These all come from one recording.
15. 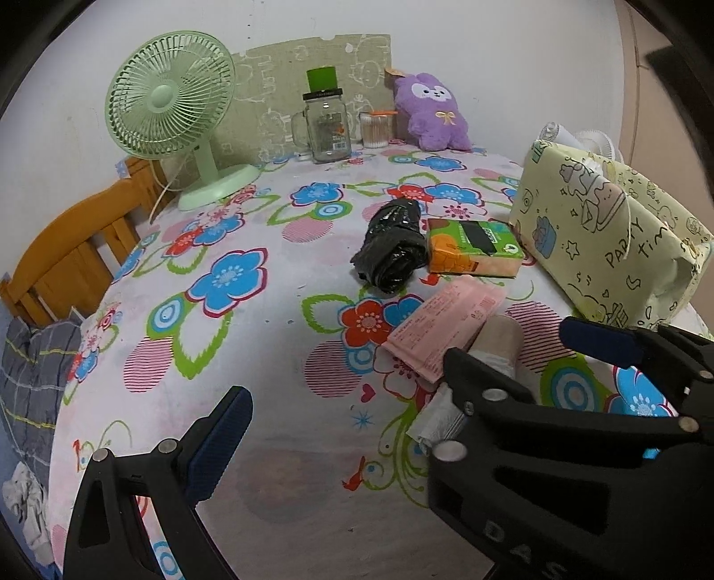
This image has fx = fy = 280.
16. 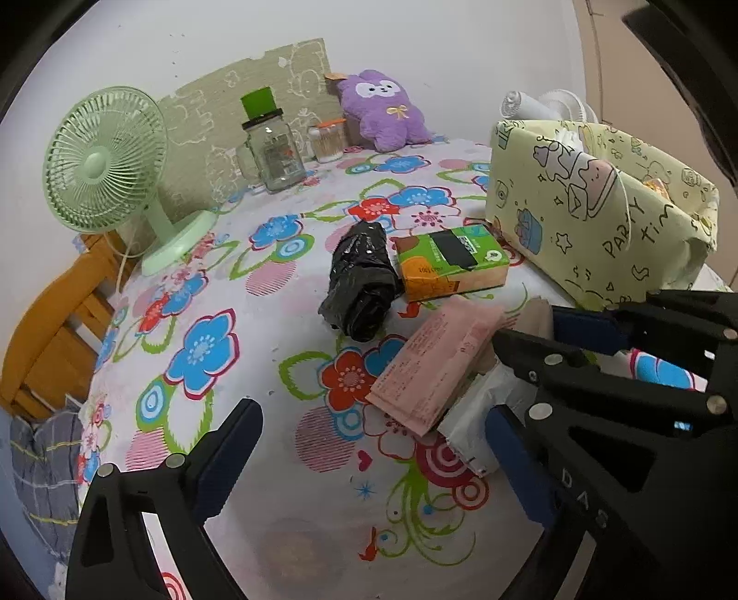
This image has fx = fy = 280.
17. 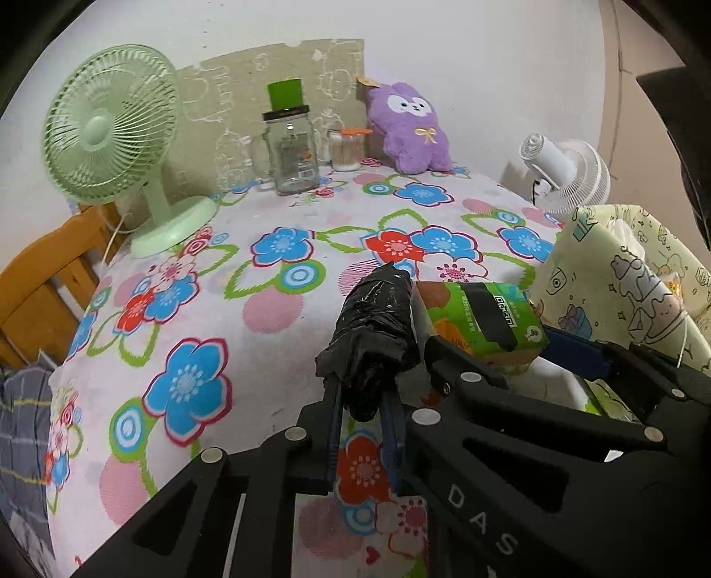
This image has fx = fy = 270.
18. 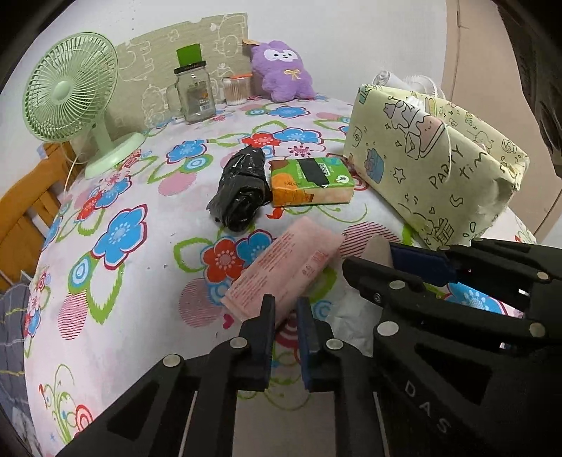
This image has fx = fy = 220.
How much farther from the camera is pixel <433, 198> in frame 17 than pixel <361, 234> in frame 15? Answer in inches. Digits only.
4.1
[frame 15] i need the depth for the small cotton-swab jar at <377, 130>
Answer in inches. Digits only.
18.6
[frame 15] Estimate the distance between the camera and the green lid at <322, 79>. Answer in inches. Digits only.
13.4
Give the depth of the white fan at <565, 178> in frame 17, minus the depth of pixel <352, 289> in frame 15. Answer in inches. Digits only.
12.3
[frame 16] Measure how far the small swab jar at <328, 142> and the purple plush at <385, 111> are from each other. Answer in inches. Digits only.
4.9
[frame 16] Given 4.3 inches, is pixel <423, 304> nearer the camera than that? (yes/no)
no
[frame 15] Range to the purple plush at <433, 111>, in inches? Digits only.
16.7
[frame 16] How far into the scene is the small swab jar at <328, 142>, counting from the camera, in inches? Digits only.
18.0
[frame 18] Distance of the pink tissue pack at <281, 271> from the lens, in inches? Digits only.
5.6
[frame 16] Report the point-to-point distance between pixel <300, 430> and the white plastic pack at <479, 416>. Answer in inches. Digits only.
3.8
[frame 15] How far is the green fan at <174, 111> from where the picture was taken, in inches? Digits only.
9.4
